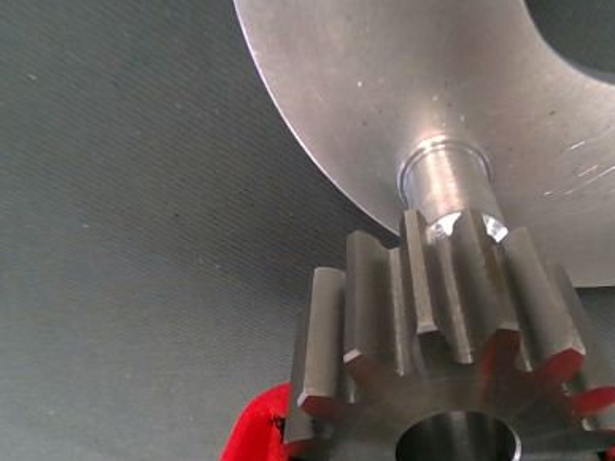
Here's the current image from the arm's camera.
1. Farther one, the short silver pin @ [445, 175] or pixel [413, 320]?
My answer is the short silver pin @ [445, 175].
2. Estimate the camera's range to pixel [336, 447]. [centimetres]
Roughly 7.4 centimetres from the viewpoint.
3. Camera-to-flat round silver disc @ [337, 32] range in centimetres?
Looks like 9.8 centimetres.
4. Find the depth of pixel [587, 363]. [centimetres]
Pixel [587, 363] sits about 6.8 centimetres away.
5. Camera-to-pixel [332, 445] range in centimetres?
Around 7.4 centimetres.
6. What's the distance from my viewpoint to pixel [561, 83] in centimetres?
10.0 centimetres, roughly.
